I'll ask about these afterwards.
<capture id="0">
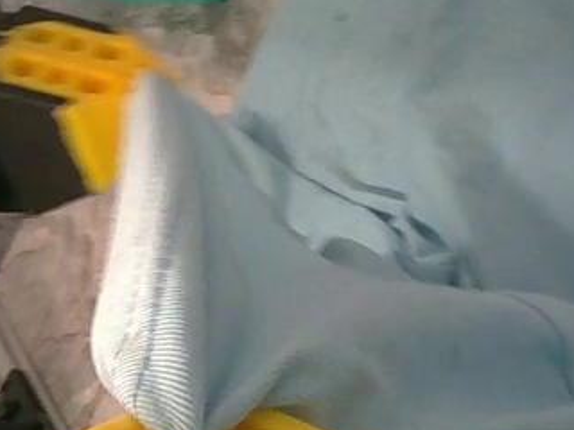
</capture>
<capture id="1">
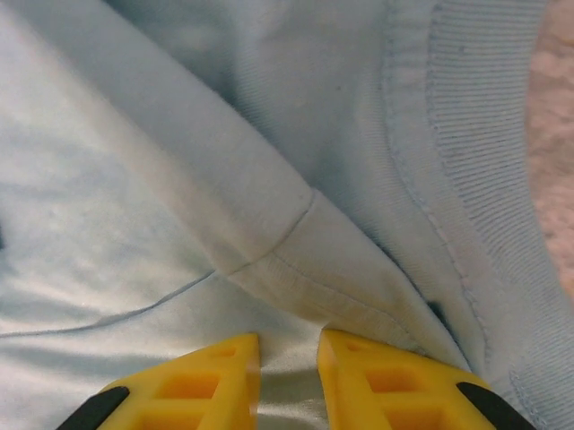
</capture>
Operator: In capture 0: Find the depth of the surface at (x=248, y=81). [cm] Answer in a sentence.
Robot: I'd say 52.7 centimetres.
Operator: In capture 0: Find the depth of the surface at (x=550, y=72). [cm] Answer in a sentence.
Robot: That's 35.6 centimetres.
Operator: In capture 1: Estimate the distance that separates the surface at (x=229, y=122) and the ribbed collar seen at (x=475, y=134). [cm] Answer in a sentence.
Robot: I'd say 5.1 centimetres.
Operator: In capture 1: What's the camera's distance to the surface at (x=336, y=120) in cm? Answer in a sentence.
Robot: The camera is 7.5 centimetres from the surface at (x=336, y=120).
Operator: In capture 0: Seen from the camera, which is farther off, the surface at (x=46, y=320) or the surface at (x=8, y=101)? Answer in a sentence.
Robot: The surface at (x=46, y=320) is further.
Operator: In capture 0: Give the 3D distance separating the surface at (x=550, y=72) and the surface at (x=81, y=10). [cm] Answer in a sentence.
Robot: I get 55.9 centimetres.
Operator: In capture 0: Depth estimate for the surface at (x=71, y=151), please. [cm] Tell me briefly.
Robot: Estimated at 21.8 centimetres.
